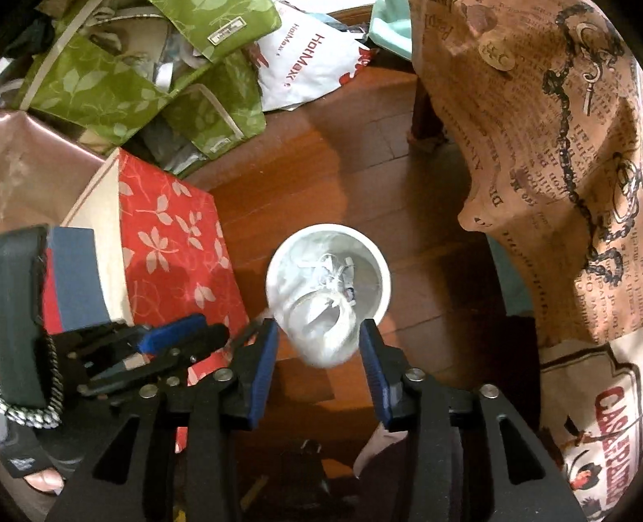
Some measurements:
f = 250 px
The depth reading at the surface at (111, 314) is 0.280 m.
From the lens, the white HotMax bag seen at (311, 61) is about 0.479 m away.
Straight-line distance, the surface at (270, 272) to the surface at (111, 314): 0.268 m.
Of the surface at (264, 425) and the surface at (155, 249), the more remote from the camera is the surface at (264, 425).
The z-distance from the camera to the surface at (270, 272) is 0.388 m.
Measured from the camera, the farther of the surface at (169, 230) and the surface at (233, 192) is the surface at (233, 192).
